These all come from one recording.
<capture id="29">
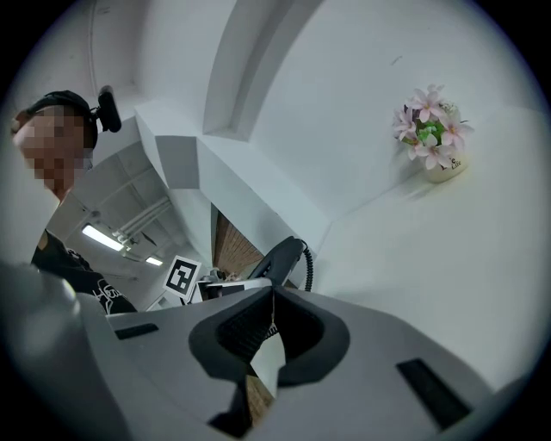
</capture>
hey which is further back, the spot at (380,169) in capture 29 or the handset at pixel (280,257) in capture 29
spot at (380,169) in capture 29
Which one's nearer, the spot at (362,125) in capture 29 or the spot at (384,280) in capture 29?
spot at (384,280) in capture 29
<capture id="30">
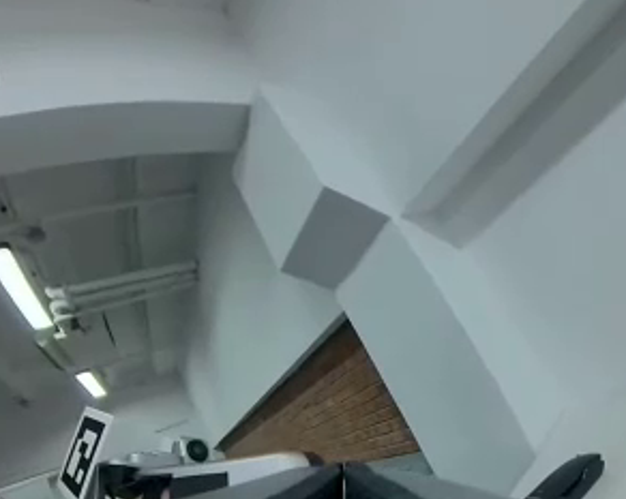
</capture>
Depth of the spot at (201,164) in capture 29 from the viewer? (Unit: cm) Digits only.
60.6
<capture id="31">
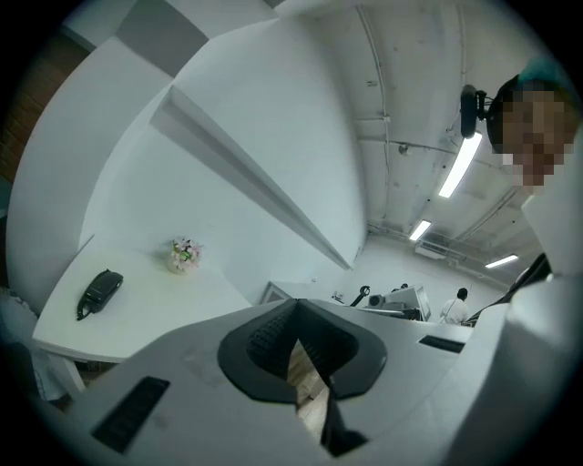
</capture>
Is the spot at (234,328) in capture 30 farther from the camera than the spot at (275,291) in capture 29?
yes
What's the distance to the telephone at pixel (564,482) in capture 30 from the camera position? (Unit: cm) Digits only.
33.2
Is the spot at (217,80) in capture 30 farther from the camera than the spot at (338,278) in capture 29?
yes
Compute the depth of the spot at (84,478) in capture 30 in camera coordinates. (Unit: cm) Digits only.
15.3
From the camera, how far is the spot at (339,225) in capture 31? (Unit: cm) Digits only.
205.7
